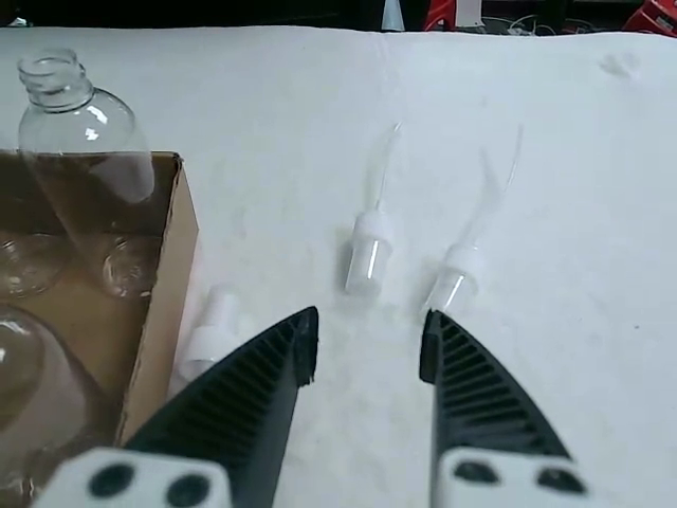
Between point (199, 67) and point (142, 300), the one lying at greater depth is point (199, 67).
Point (522, 220) lies at roughly 279 millimeters from the camera.
The depth of point (566, 427) is 206 millimeters.
From where the picture was taken, point (560, 297) is about 247 millimeters away.
In this image, the depth of point (669, 60) is roughly 408 millimeters.
Seen from the camera, point (424, 449) lies at a depth of 198 millimeters.
